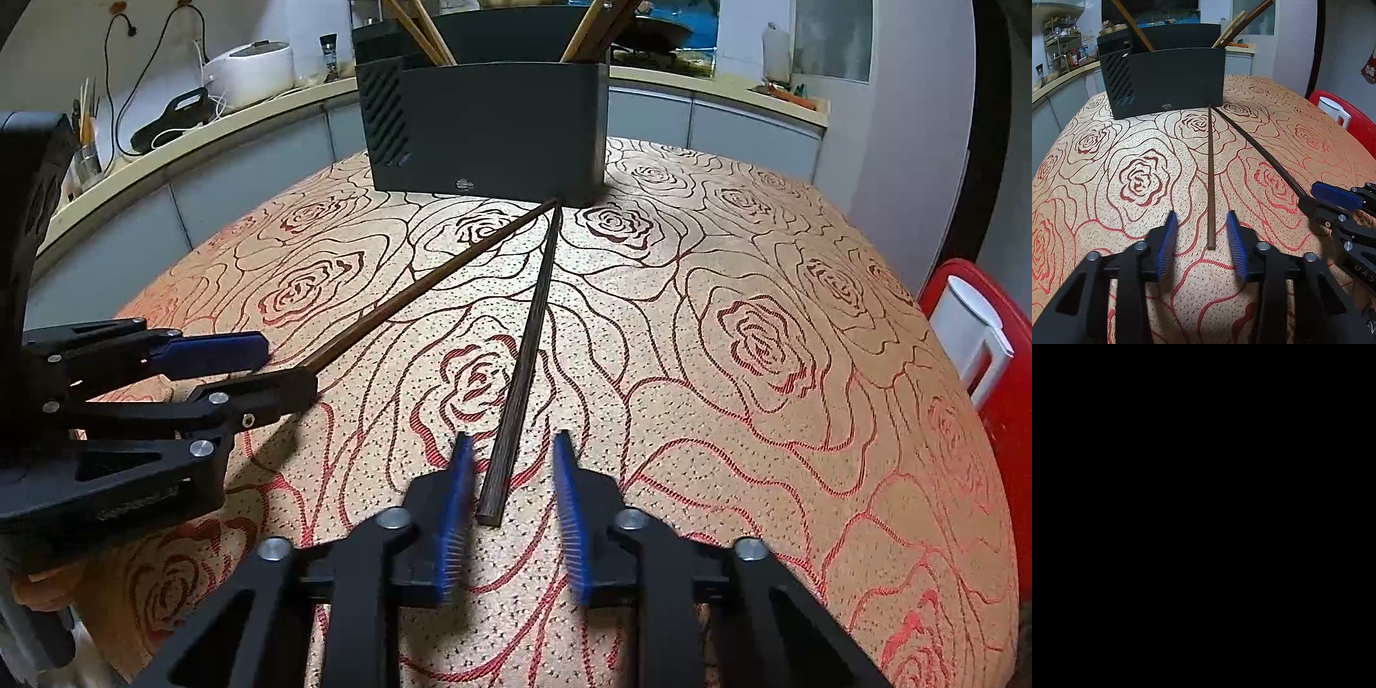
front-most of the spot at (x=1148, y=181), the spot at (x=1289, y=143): the spot at (x=1148, y=181)
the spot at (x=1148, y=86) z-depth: 0.235 m
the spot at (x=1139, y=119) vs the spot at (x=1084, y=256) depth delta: 0.160 m
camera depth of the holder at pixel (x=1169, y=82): 0.238 m
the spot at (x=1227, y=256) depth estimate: 0.109 m
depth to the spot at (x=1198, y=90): 0.261 m
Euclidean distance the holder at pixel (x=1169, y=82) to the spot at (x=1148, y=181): 0.178 m
